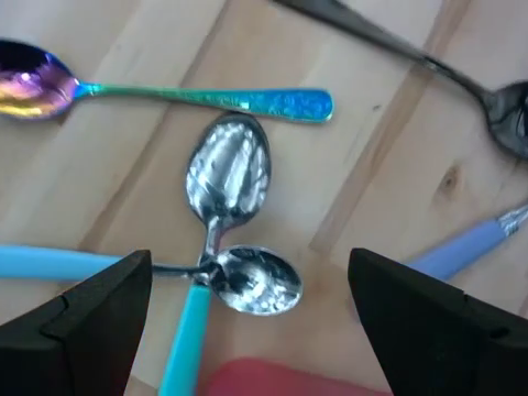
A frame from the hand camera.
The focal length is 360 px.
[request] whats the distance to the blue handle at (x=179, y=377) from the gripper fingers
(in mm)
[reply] 82mm in a straight line.
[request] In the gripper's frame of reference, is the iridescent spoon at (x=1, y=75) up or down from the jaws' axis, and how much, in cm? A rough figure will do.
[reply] Shift 5cm up.
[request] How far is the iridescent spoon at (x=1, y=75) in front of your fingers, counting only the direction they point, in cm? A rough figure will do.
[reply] About 6cm, forward only.
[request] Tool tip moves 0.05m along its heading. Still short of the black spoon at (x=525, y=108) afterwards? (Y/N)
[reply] Y.
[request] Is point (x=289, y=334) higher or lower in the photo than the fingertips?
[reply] In the photo, point (x=289, y=334) appears lower than the fingertips.
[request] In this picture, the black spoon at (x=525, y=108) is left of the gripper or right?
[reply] From what I can see, right.
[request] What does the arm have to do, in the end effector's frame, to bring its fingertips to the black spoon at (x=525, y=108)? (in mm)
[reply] It's 140mm to the right, 39mm up and 82mm forward in the gripper's frame.
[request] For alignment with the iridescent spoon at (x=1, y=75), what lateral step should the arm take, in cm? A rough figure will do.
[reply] About 10cm to the left.
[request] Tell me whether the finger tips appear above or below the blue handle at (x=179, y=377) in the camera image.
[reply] In the camera image, the finger tips are above the blue handle at (x=179, y=377).
